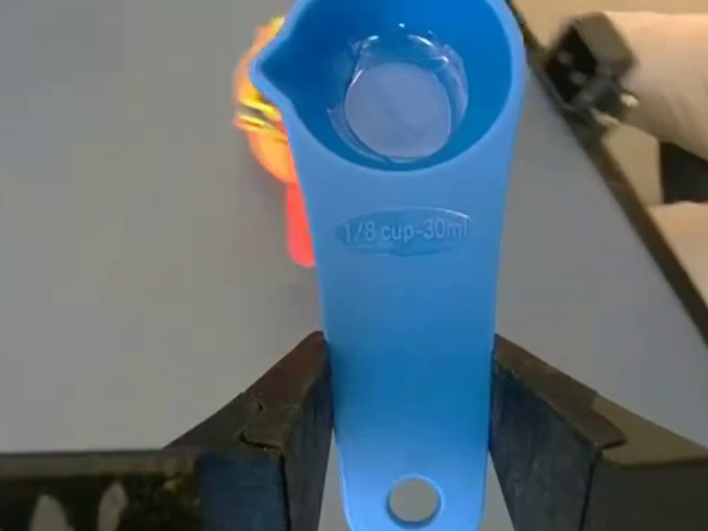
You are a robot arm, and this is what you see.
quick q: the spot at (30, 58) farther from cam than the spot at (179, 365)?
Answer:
Yes.
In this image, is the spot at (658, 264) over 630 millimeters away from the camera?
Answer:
No.
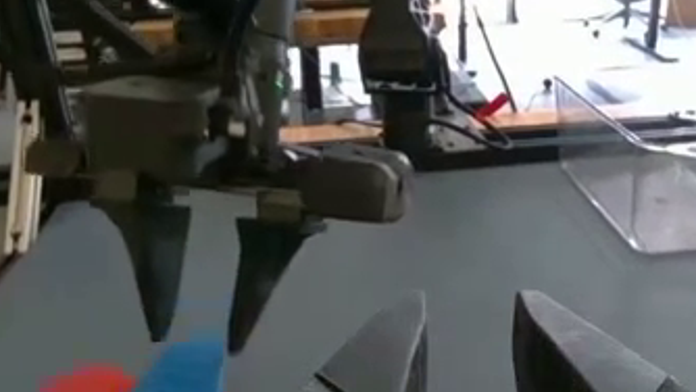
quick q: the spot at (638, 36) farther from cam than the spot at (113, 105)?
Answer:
Yes.
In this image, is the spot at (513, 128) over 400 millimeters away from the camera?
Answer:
Yes.
